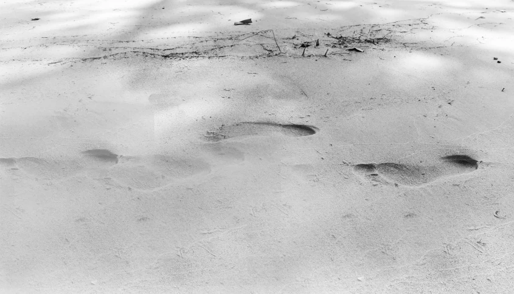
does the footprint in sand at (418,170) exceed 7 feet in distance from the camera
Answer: Nope.
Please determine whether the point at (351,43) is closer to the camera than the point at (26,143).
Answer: Nope.
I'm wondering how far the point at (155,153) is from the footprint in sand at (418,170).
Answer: ~1.8 feet.
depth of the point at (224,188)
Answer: ~4.3 feet.
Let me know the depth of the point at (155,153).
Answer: ~4.5 feet.
